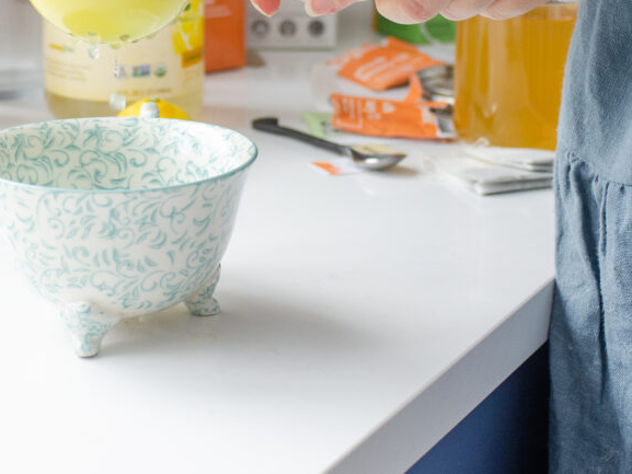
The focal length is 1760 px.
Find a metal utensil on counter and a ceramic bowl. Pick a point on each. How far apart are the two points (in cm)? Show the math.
Metal utensil on counter: at (352, 151), depth ≈ 100.7 cm
Ceramic bowl: at (115, 211), depth ≈ 72.8 cm
Gap across the image ≈ 11.3 cm
Depth gap = 100.7 − 72.8 = 27.9 cm
Distance = √(gap across the image² + depth gap²) = √(11.3² + 27.9²) = 30.1 cm
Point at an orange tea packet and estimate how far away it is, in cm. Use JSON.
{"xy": [391, 115], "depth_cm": 108.3}
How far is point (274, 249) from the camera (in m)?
0.87
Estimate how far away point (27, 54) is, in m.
1.18
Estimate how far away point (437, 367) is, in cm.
75.6
